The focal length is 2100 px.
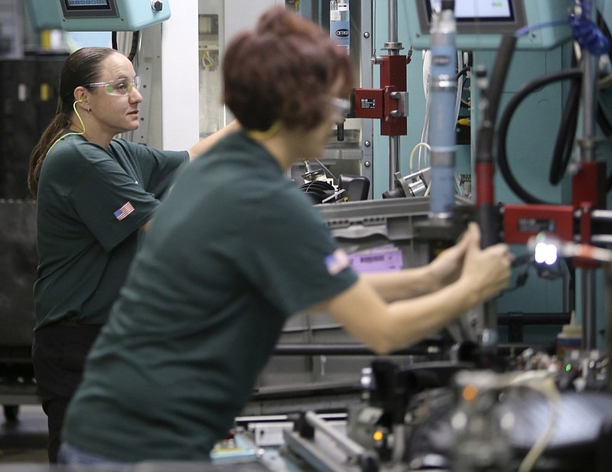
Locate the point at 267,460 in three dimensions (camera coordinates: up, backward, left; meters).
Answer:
(-0.41, -3.87, 0.07)

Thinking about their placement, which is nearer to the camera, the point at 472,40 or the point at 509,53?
the point at 509,53

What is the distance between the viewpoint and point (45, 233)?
5.50 meters

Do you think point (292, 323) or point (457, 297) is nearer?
point (457, 297)

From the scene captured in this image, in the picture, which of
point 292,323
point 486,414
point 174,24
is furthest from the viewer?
point 174,24

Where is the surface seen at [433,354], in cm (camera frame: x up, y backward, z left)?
(-23, -404, -25)

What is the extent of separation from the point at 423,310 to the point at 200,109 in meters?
5.66

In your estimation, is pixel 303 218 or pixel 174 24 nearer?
pixel 303 218

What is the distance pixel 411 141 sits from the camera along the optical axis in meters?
9.47

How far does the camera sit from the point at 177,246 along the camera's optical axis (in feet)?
9.86

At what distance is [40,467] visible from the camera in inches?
109

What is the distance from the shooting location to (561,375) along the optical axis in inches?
133

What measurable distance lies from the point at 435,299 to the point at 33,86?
6.38 metres

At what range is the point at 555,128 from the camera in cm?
584

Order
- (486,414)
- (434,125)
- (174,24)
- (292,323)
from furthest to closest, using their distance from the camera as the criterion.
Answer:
1. (174,24)
2. (292,323)
3. (434,125)
4. (486,414)

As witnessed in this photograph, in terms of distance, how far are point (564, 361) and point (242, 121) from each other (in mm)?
836

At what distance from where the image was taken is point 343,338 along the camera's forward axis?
464cm

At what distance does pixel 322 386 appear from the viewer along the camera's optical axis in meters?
4.35

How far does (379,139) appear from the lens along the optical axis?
10625mm

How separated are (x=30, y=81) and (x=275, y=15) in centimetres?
630

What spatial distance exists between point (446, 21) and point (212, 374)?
101cm

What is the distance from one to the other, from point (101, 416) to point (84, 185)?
238cm

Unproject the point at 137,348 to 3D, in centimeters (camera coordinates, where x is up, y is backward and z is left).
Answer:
(-16, -304, 24)
